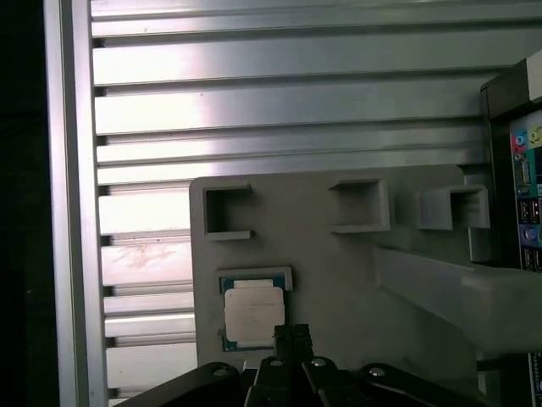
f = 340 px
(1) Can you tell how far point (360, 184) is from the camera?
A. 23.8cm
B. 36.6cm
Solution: A. 23.8cm
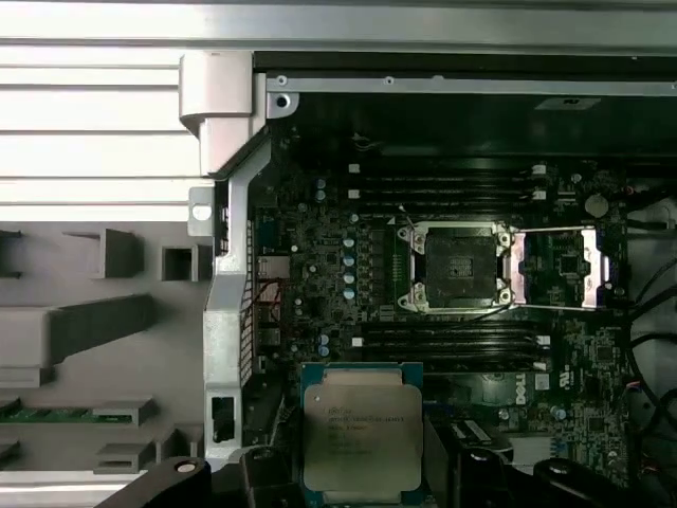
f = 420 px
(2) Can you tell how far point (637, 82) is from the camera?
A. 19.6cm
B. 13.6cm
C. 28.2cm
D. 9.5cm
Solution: A. 19.6cm
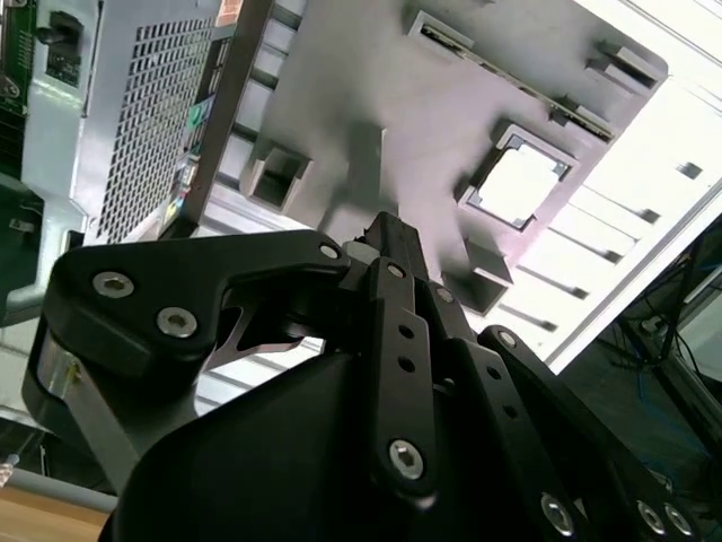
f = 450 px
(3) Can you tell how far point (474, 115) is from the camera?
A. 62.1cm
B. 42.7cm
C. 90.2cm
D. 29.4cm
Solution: D. 29.4cm
